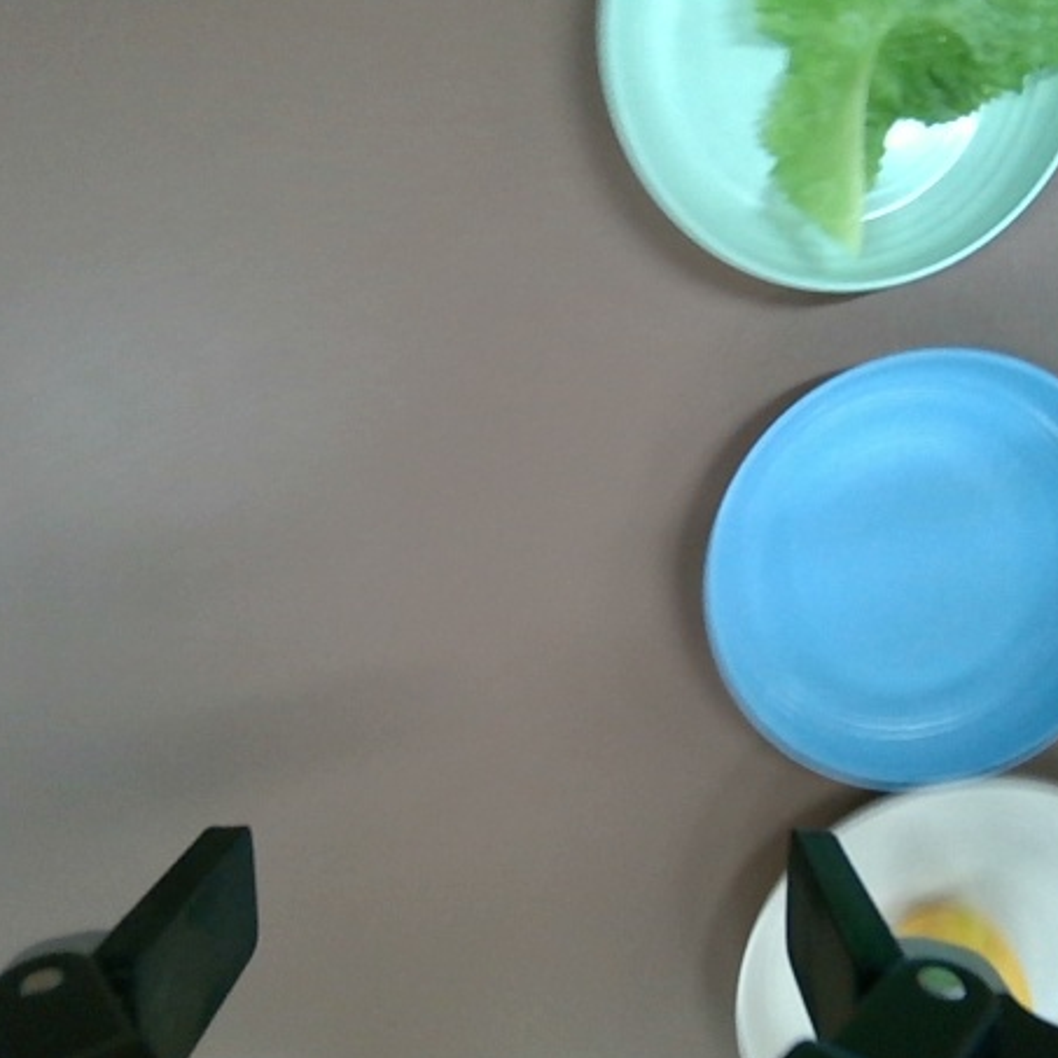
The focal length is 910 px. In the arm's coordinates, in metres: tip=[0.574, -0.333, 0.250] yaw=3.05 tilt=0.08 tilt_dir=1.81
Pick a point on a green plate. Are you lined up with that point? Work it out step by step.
Green plate: pixel (692, 71)
Spot straight below the gripper: (540, 582)
Gap right in the image ≈ 0.068 m
Gap up in the image ≈ 0.215 m
Image right, in the arm's axes = (cos(yaw), sin(yaw)) = (cos(3.05), sin(3.05)) = (-0.996, 0.091)
Image up, in the arm's axes = (-sin(yaw), cos(yaw)) = (-0.091, -0.996)
Move = gap right · image right + gap up · image up = 0.068 · (-0.996, 0.091) + 0.215 · (-0.091, -0.996) = (-0.087, -0.208) m
Target = tip + move = (0.574, -0.333) + (-0.087, -0.208) = (0.487, -0.541) m
Length of the move = √((-0.087)² + (-0.208)²) = 0.225 m
Lined up (within 0.02 m)? 0.225 ≥ 0.02, so no
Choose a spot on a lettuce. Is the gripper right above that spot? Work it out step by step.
Lettuce: pixel (888, 43)
Spot straight below the gripper: (540, 582)
Gap right in the image ≈ 0.146 m
Gap up in the image ≈ 0.223 m
Image right, in the arm's axes = (cos(yaw), sin(yaw)) = (cos(3.05), sin(3.05)) = (-0.996, 0.091)
Image up, in the arm's axes = (-sin(yaw), cos(yaw)) = (-0.091, -0.996)
Move = gap right · image right + gap up · image up = 0.146 · (-0.996, 0.091) + 0.223 · (-0.091, -0.996) = (-0.166, -0.209) m
Target = tip + move = (0.574, -0.333) + (-0.166, -0.209) = (0.408, -0.542) m
Length of the move = √((-0.166)² + (-0.209)²) = 0.267 m
Lined up (within 0.02 m)? 0.267 ≥ 0.02, so no
